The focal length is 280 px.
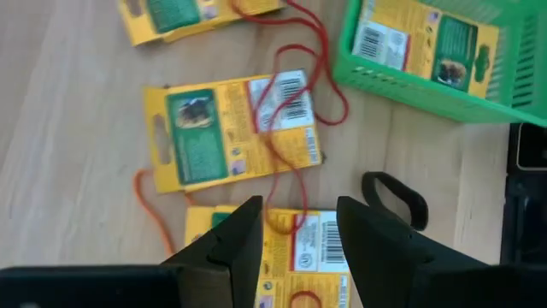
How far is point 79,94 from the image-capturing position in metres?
0.186

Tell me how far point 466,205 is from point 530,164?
5.6cm

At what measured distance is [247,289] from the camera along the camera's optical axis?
77mm

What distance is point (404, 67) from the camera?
0.208 meters

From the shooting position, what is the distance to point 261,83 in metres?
0.193

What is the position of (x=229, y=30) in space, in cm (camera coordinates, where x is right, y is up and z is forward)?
(-3.5, 9.5, 20.6)

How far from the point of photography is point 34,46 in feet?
0.605

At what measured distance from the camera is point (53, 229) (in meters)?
0.174

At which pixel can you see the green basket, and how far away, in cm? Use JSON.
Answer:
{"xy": [410, 89], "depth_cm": 18.0}

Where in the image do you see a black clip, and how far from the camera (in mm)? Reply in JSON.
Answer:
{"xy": [393, 197], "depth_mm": 210}

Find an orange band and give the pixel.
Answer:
(155,216)

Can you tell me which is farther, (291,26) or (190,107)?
(291,26)

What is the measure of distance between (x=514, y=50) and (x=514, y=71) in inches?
0.73

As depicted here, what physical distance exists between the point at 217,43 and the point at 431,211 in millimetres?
209

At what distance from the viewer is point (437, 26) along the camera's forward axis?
0.216 meters

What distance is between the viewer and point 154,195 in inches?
7.33

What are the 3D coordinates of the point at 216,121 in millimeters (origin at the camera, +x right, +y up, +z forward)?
(-40, 24, 187)

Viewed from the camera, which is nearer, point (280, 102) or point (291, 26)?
point (280, 102)

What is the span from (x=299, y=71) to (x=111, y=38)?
0.134 metres

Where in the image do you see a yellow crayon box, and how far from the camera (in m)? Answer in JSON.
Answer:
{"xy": [282, 244], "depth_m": 0.184}

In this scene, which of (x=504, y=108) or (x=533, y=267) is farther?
(x=504, y=108)
